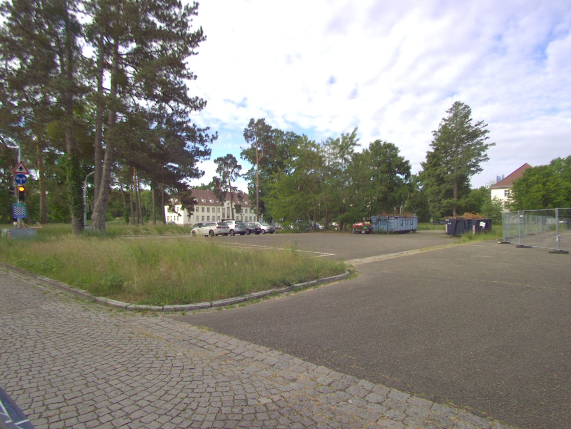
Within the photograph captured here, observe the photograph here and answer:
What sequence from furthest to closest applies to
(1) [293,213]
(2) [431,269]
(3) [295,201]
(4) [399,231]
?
(1) [293,213], (3) [295,201], (4) [399,231], (2) [431,269]

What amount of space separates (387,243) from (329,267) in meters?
12.6

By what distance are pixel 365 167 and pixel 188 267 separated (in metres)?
30.6

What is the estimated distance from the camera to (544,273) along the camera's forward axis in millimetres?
10038

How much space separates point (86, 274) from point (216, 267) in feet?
10.6

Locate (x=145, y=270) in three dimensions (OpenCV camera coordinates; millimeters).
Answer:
(-3808, 1466, 9569)

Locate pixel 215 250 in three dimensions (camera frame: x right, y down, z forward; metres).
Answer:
(-2.01, 1.00, 10.09)

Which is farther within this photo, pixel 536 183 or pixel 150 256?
pixel 536 183

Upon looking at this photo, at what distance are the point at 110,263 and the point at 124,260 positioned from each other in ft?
2.12

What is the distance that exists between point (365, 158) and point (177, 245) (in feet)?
92.6

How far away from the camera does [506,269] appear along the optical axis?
10969 millimetres

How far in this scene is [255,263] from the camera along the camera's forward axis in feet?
30.1

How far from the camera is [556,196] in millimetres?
64831

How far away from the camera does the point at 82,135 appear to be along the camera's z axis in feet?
71.8

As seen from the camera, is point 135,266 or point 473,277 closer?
point 135,266

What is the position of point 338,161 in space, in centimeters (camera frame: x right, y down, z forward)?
(543, -529, 3692)

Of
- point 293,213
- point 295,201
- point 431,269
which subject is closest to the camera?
point 431,269

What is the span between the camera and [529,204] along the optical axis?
215 feet

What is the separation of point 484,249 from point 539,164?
6256cm

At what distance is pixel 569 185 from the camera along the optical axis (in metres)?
76.1

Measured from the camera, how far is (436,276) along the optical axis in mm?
9587

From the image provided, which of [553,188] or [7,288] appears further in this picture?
[553,188]

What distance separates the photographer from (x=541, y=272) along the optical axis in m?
10.1
